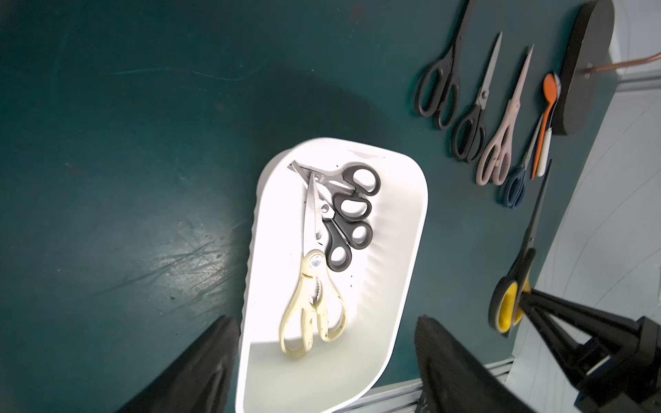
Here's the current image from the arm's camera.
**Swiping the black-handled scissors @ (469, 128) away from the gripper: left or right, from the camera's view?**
Right

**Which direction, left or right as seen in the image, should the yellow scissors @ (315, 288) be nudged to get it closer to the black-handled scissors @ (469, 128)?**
Right

